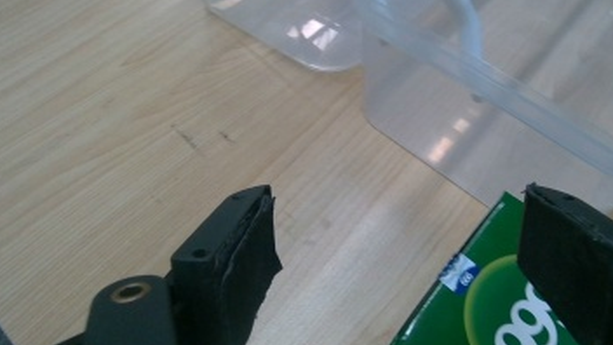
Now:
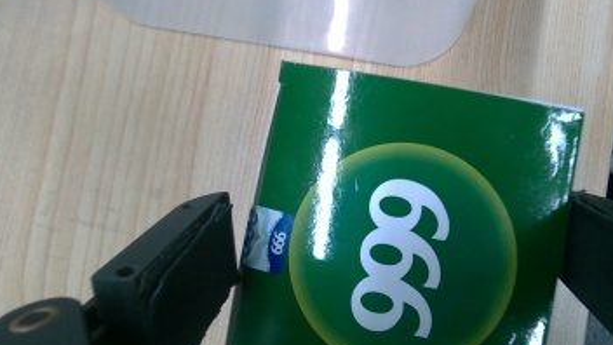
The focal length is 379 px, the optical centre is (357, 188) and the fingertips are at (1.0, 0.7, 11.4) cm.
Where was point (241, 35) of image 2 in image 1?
[431, 163]
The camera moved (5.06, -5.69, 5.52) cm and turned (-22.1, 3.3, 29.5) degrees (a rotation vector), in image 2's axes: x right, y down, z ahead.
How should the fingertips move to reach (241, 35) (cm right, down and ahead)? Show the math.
Same point in image 1: (431, 163)
Lens distortion: small
With the camera's turn undone = (431, 163) rotated by (22.1, -3.3, -29.5) degrees = (353, -21)
Disparity in x = 353 - 241 = 112 px
Pixels from centre = 353 - 357 = -4 px
Depth = (focal length * move right - pixels from centre * move ahead) / disparity = (379 * 5.06 - (-4) * 5.52) / 112 = (1917.74 - (-22.08)) / 112 = 1939.82 / 112 = 17.3 cm
Right of the camera = (x - centre x) * depth / focal length = (241 - 357) * 17.3 / 379 = -5.3 cm
Down from the camera = (y - centre y) * depth / focal length = (35 - 188) * 17.3 / 379 = -7.0 cm
Offset = (right, down, depth) - fingertips = (-5.3, -7.0, 17.3) - (1.0, 0.7, 11.4) = (-6.3, -7.7, 5.9) cm
Between the fingers? no
